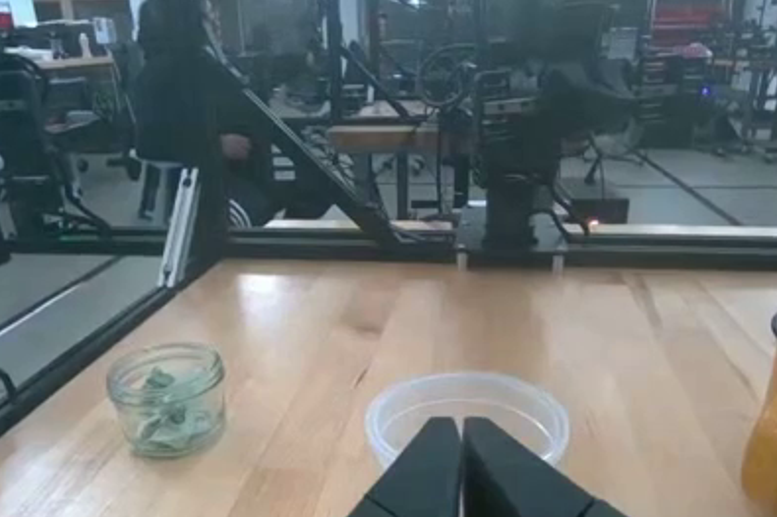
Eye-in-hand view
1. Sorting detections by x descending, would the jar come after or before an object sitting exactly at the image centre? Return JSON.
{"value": "after"}
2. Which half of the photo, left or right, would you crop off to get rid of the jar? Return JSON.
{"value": "left"}
